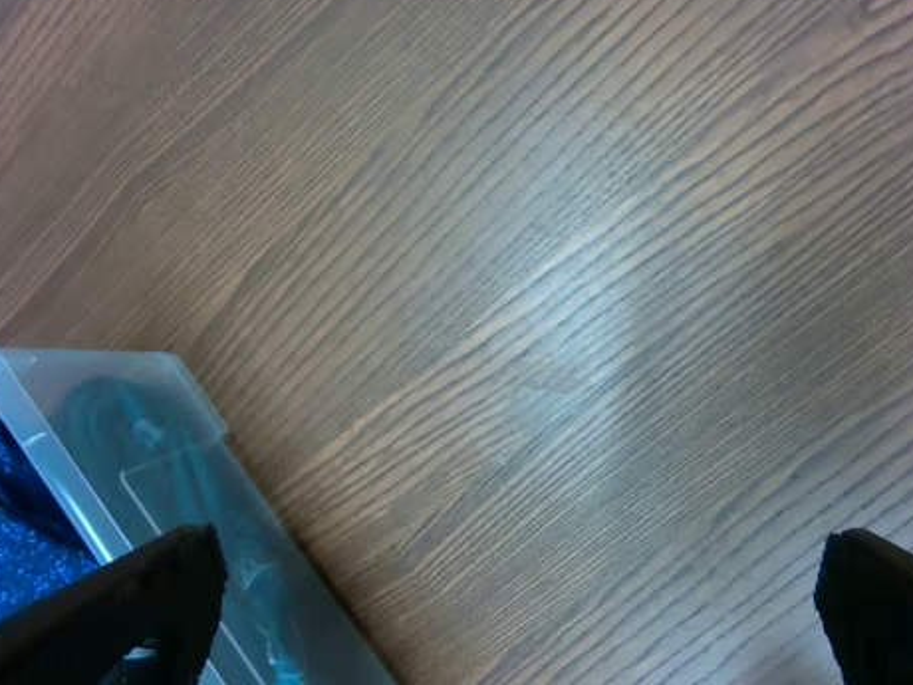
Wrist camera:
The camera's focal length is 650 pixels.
1. what's the side-to-side gap from the fingers to the container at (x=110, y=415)
Tell me briefly.
Roughly 22.2 cm left.
2. How far in the gripper's pointing direction does the container lie beyond the fingertips? Tell me briefly.
21.9 cm in the pointing direction.
